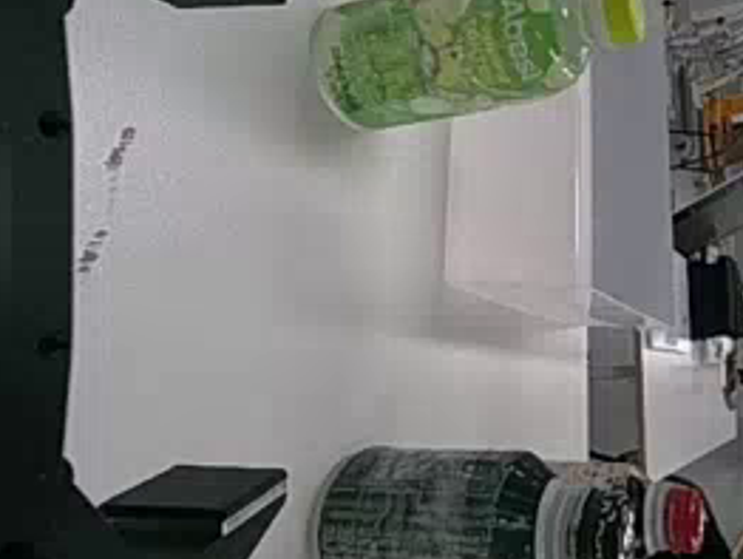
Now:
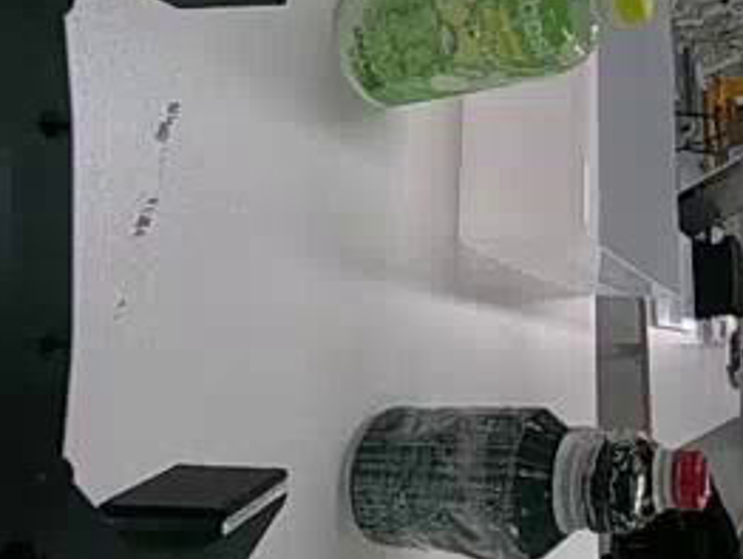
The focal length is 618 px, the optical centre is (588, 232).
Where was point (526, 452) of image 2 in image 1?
[507, 501]
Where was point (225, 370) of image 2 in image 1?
[180, 415]
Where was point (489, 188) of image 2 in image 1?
[475, 214]
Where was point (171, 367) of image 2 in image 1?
[117, 415]
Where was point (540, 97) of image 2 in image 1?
[528, 120]
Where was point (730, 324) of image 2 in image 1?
[725, 345]
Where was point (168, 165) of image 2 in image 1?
[120, 196]
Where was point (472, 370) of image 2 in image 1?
[455, 404]
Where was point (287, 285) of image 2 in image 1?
[253, 320]
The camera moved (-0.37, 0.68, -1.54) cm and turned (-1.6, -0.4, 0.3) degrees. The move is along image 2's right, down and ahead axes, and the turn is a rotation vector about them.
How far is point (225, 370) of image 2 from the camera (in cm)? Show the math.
In image 1: (180, 415)
Lens distortion: small
Corrected for the turn = (180, 415) rotated by (1.6, 0.4, -0.3) degrees = (190, 398)
Disparity in x = 190 − 225 = -35 px
Pixels from centre = 190 − 588 = -398 px
Depth = (focal length × move right − pixels from centre × move ahead) ÷ disparity = (618 × (-0.37) − (-398) × (-1.54)) ÷ (-35) = (-228.66 − 612.92) ÷ (-35) = -841.58 ÷ (-35) = 24.0 cm
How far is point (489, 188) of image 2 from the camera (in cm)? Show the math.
In image 1: (475, 214)
Lens distortion: small
Corrected for the turn = (475, 214) rotated by (1.6, 0.4, -0.3) degrees = (479, 197)
Disparity in x = 479 − 489 = -10 px
Pixels from centre = 479 − 588 = -109 px
Depth = (focal length × move right − pixels from centre × move ahead) ÷ disparity = (618 × (-0.37) − (-109) × (-1.54)) ÷ (-10) = (-228.66 − 167.86) ÷ (-10) = -396.52 ÷ (-10) = 39.7 cm
